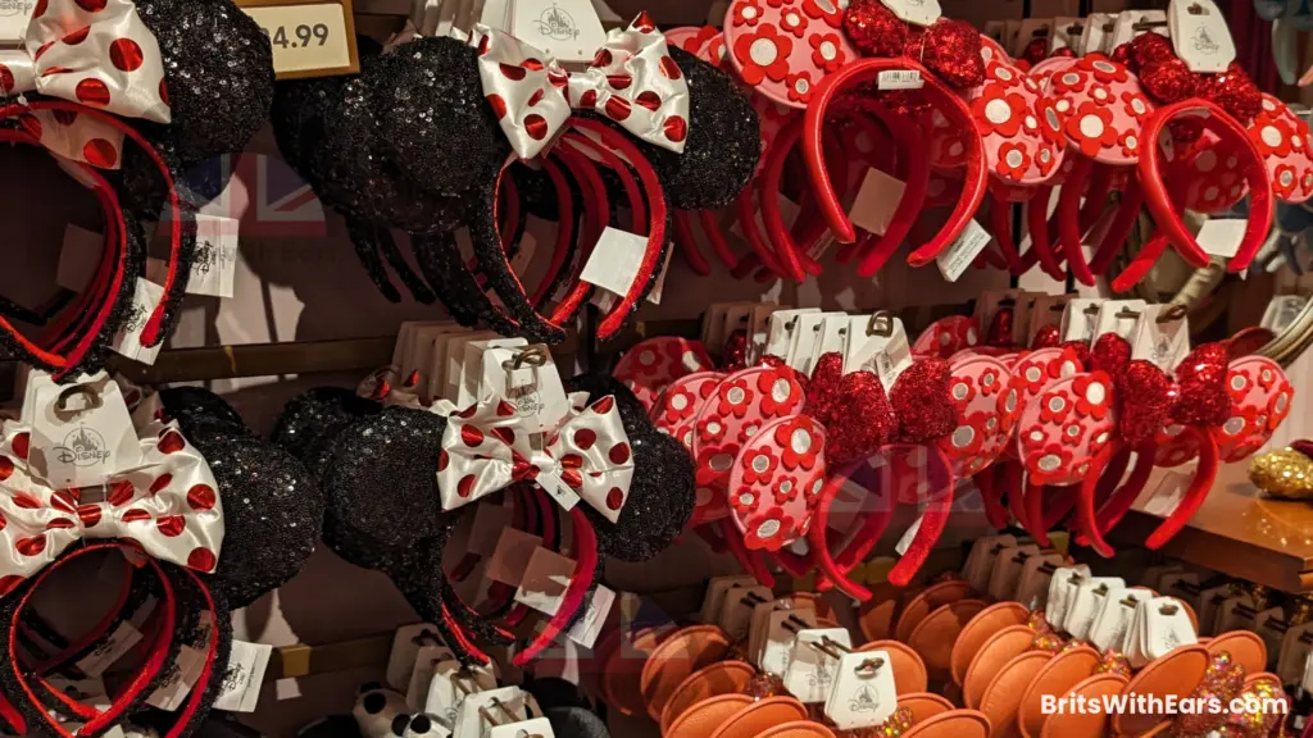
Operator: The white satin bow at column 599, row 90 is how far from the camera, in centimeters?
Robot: It's roughly 115.4 cm from the lens.
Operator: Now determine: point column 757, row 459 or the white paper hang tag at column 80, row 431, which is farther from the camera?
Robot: Point column 757, row 459 is more distant.
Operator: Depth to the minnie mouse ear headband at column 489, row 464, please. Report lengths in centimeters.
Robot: I'd estimate 117.2 cm.
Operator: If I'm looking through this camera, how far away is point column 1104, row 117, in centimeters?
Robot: Close to 138.4 cm.
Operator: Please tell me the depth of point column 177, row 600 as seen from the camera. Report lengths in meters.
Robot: Close to 1.142 m.
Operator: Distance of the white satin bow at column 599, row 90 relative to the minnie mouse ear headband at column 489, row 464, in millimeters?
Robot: The distance is about 247 mm.
